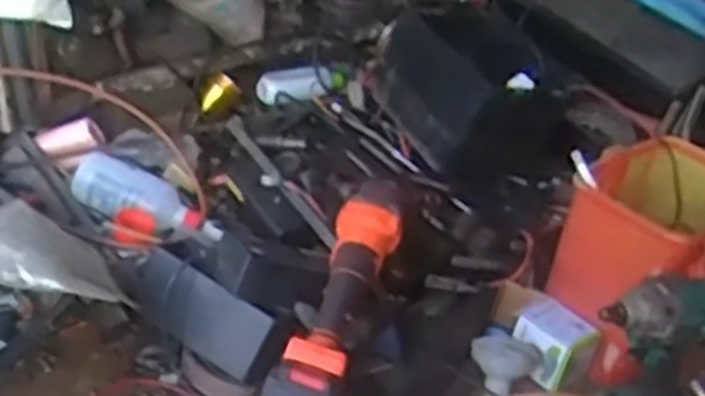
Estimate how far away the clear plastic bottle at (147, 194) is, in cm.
119.5
